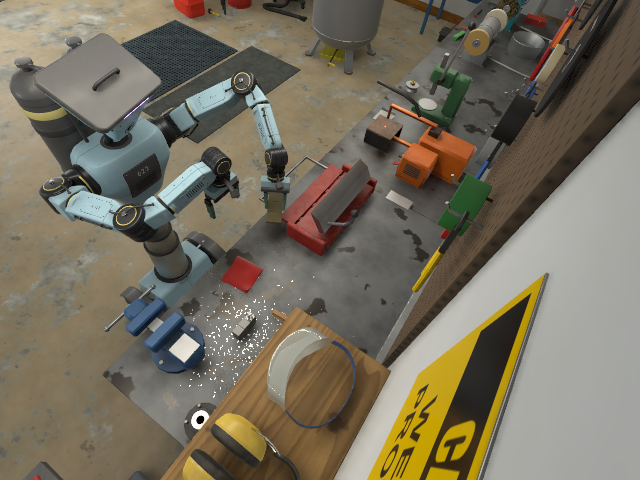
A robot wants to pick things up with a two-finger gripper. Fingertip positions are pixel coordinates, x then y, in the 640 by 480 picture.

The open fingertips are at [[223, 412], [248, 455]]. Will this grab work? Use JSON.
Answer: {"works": false, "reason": "finger_hits_object"}

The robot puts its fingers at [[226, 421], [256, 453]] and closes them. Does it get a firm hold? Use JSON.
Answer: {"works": false, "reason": "too_narrow"}

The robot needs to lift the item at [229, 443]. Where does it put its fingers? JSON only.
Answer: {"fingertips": [[226, 458], [254, 417]]}

